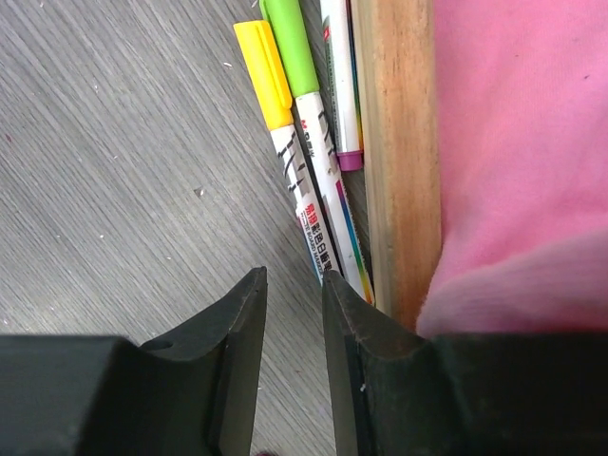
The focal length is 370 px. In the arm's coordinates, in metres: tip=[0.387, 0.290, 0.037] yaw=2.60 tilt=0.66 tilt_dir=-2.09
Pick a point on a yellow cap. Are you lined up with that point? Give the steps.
Yellow cap: at (254, 35)
Where the gripper would land, going straight down: (295, 261)
Error right in the image ≈ -0.014 m
Error up in the image ≈ 0.091 m
Image right, in the arm's axes = (cos(yaw), sin(yaw)) = (cos(2.60), sin(2.60)) = (-0.857, 0.516)
Image up, in the arm's axes = (-sin(yaw), cos(yaw)) = (-0.516, -0.857)
Move = error right × image right + error up × image up = -0.014 × (-0.857, 0.516) + 0.091 × (-0.516, -0.857) = (-0.035, -0.085) m
Goal = tip + move = (0.387, 0.290) + (-0.035, -0.085) = (0.352, 0.205) m
Length of the move = √((-0.035)² + (-0.085)²) = 0.092 m
Lined up (within 0.02 m)? 0.092 ≥ 0.02, so no
